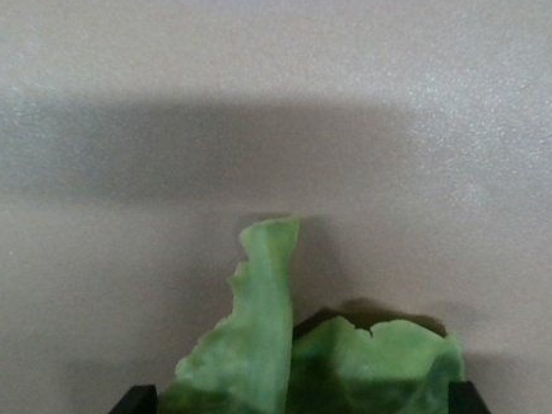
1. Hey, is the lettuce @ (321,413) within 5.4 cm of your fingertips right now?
Yes
